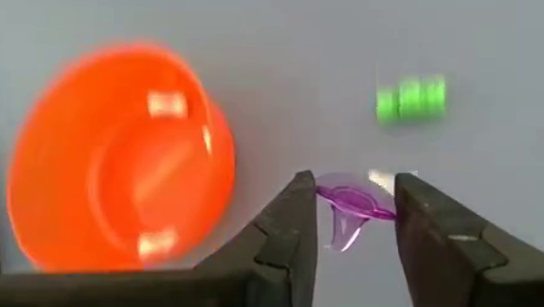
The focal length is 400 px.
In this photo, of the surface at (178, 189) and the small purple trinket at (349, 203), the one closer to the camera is the small purple trinket at (349, 203).
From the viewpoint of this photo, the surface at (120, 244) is 9 inches away.
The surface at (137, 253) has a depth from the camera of 9 inches.
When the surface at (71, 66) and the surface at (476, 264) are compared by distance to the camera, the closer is the surface at (476, 264).
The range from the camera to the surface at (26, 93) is 12 inches.
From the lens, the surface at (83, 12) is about 12 inches away.
